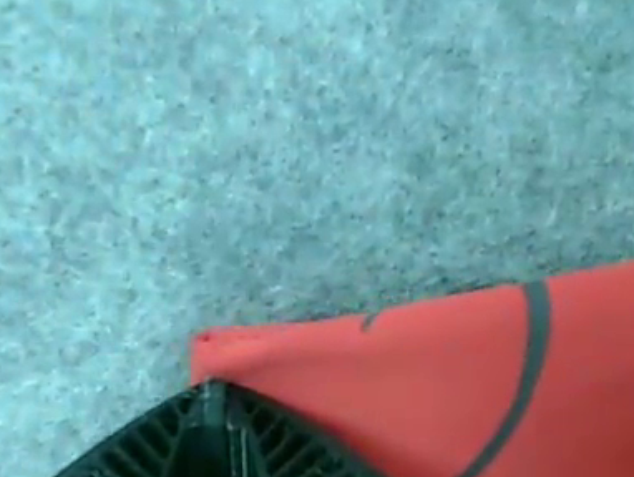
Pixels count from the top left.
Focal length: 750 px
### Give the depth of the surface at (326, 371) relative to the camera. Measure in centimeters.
Around 11.8cm.

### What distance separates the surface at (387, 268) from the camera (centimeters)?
Approximately 13.1cm.

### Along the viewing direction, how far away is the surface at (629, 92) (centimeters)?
About 12.7cm from the camera.

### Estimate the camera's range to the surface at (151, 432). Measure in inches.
The depth is 4.2in.

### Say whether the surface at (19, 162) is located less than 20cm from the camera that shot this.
Yep.

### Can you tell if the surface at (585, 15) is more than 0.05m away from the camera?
Yep.

